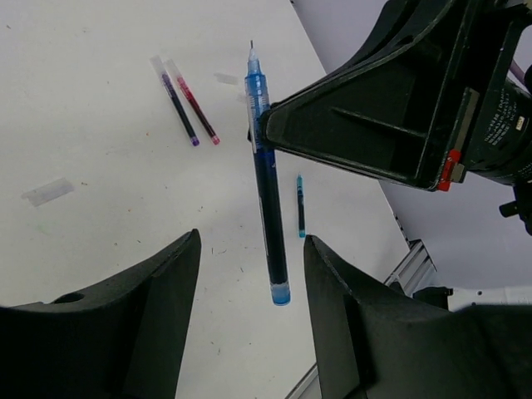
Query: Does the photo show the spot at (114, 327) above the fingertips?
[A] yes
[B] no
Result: B
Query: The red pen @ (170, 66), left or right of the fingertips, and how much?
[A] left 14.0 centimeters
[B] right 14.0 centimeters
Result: A
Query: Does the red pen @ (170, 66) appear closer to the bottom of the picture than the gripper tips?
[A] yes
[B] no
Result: B
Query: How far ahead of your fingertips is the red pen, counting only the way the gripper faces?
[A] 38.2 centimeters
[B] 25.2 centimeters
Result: A
